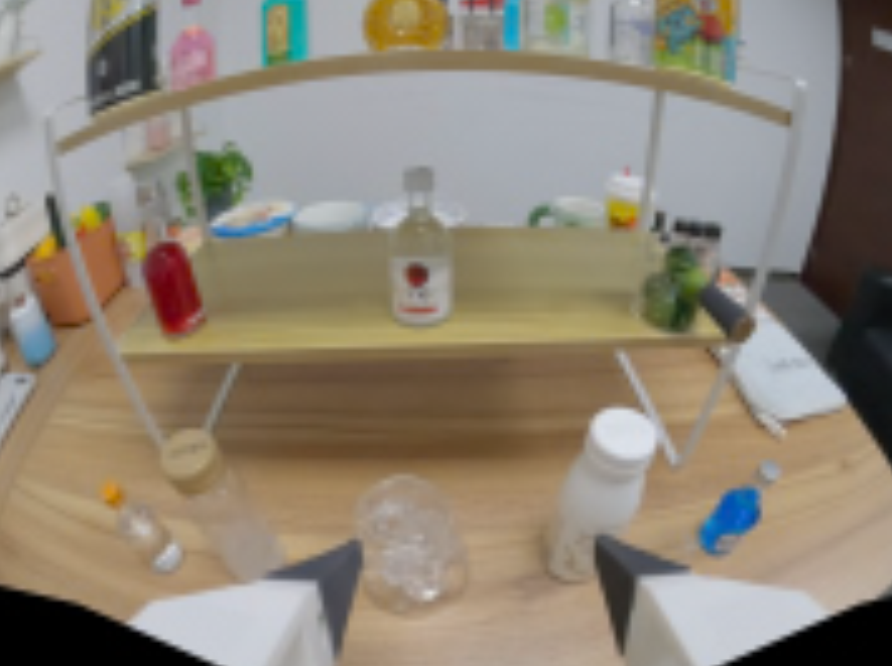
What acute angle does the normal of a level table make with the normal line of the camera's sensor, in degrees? 55°
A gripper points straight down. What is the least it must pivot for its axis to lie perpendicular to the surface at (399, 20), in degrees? 84°
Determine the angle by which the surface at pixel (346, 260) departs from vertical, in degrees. 89°
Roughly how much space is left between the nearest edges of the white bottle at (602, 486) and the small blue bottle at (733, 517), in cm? 9.7 cm
